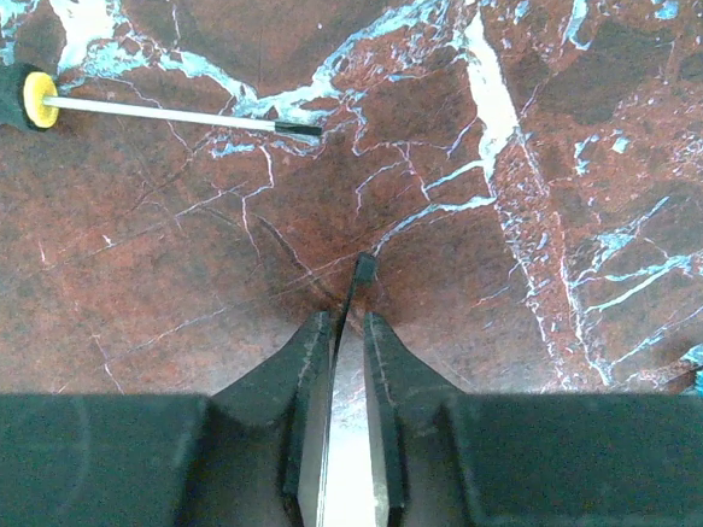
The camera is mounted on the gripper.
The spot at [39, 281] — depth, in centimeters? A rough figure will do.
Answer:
That's 15 cm.
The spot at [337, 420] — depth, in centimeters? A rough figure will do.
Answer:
That's 16 cm.
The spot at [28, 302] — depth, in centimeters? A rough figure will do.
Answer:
That's 15 cm.
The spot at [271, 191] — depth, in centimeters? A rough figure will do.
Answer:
That's 14 cm.
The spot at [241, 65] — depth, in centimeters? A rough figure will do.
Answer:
That's 13 cm.
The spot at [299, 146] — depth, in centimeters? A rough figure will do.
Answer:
That's 14 cm.
